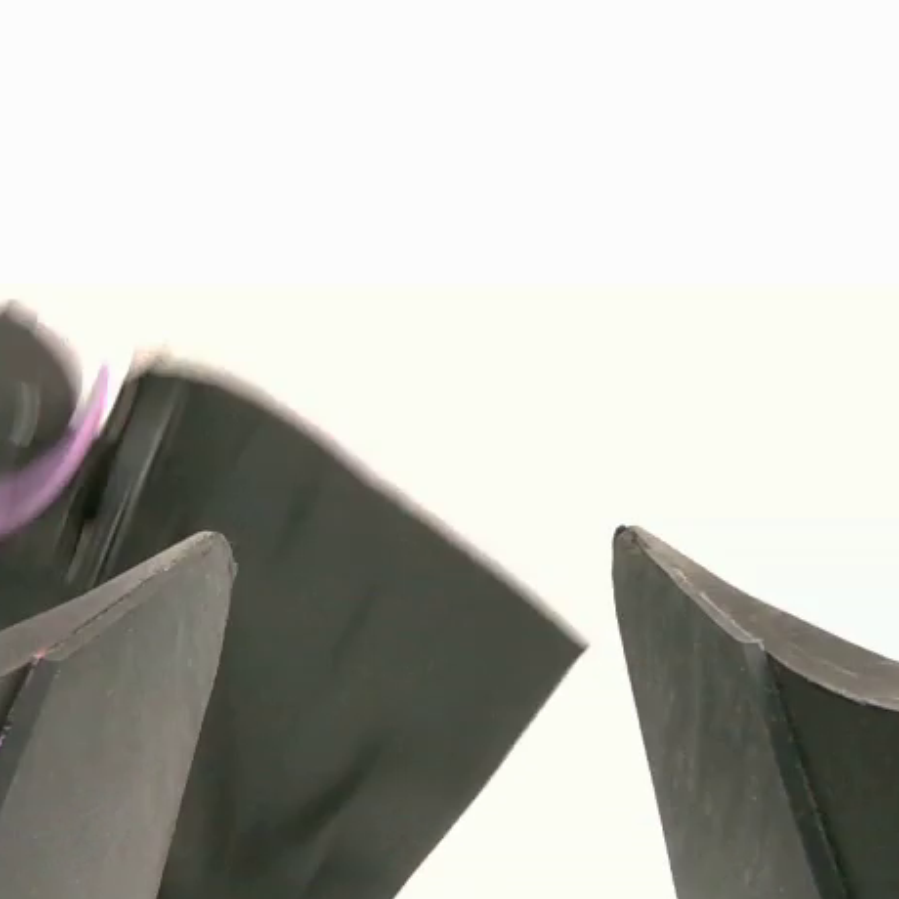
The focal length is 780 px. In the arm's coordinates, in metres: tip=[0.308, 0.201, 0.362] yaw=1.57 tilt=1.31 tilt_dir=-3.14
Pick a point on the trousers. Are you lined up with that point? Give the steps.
Trousers: pixel (327, 638)
Going straight down, the gripper lands at: (450, 724)
Offset right in the picture ≈ -0.078 m
Offset up in the picture ≈ 0.052 m
Picture right, in the arm's axes = (cos(yaw), sin(yaw)) = (cos(1.57), sin(1.57)) = (0.001, 1.000)
Picture up, in the arm's axes = (-sin(yaw), cos(yaw)) = (-1.000, 0.001)
Move = offset right × picture right + offset up × picture up = -0.078 × (0.001, 1.000) + 0.052 × (-1.000, 0.001) = (-0.052, -0.078) m
New position = tip + move = (0.308, 0.201) + (-0.052, -0.078) = (0.256, 0.123) m
Length of the move = √((-0.052)² + (-0.078)²) = 0.094 m
Lined up (within 0.02 m)? 0.094 ≥ 0.02, so no
